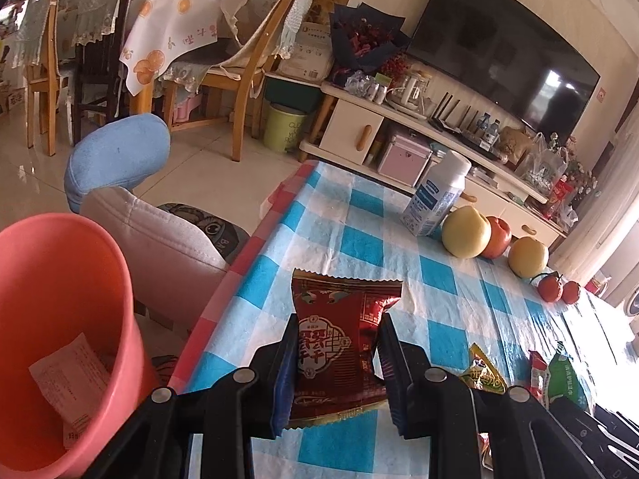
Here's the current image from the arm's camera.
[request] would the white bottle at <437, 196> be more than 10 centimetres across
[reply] No
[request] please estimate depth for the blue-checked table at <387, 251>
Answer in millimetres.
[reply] Approximately 361 millimetres
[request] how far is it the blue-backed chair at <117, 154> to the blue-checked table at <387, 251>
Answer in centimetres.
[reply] Approximately 47.0 centimetres
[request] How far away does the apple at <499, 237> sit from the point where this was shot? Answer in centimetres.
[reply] Approximately 42.3 centimetres
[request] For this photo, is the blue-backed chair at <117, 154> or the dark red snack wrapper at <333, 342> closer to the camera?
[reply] The dark red snack wrapper
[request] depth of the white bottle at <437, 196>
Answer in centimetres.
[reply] Approximately 37.3 centimetres
